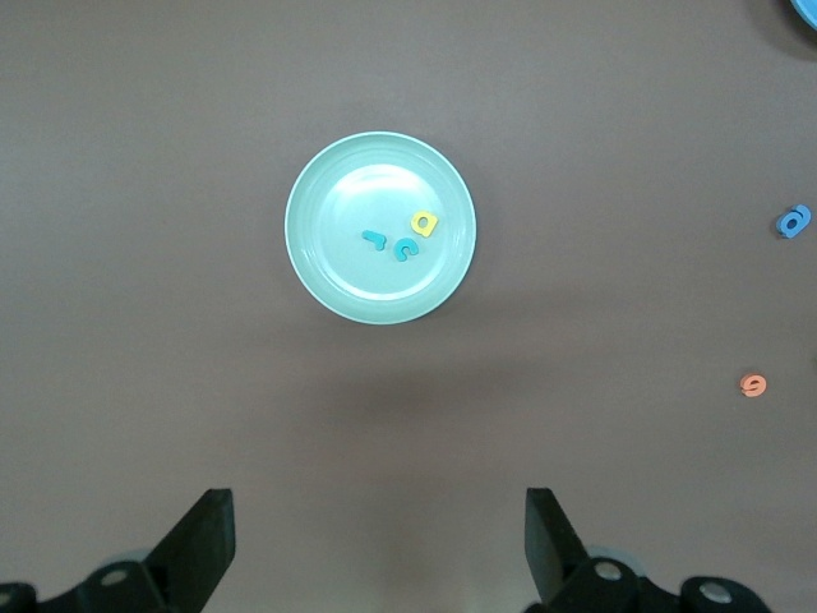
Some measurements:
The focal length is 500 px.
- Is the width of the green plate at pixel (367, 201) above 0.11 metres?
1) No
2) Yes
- 2
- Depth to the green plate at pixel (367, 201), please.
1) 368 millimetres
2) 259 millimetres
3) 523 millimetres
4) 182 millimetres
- 3
